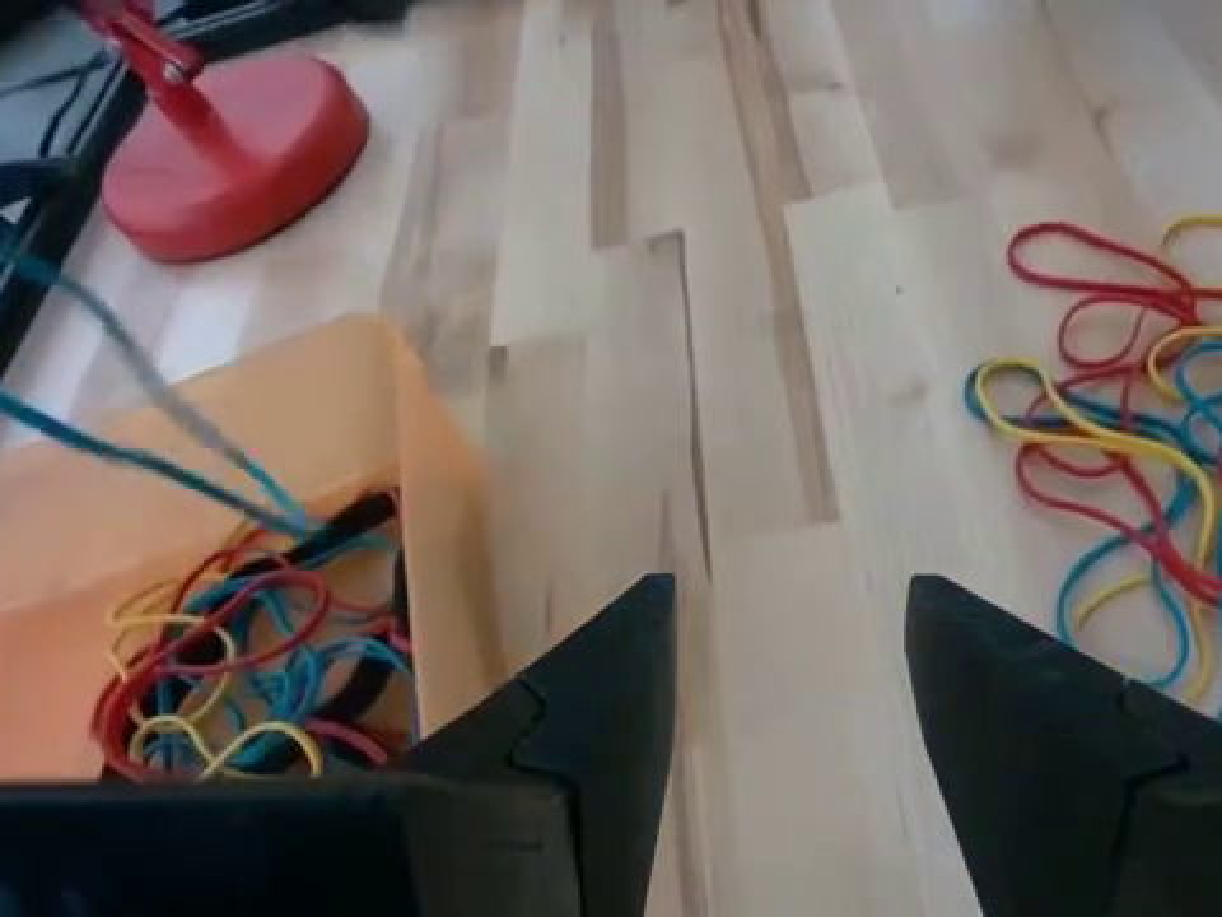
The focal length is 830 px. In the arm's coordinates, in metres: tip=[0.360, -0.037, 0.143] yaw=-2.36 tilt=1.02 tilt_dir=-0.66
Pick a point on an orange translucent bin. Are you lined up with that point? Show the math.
Orange translucent bin: at (42, 531)
Going straight down, the gripper lands at: (866, 847)
Error right in the image ≈ -0.287 m
Error up in the image ≈ 0.114 m
Image right, in the arm's axes = (cos(yaw), sin(yaw)) = (cos(-2.36), sin(-2.36)) = (-0.710, -0.704)
Image up, in the arm's axes = (-sin(yaw), cos(yaw)) = (0.704, -0.710)
Move = error right × image right + error up × image up = -0.287 × (-0.710, -0.704) + 0.114 × (0.704, -0.710) = (0.284, 0.121) m
Target = tip + move = (0.360, -0.037) + (0.284, 0.121) = (0.644, 0.084) m
Distance to move = √(0.284² + 0.121²) = 0.309 m
Lined up (within 0.02 m)? 0.309 ≥ 0.02, so no
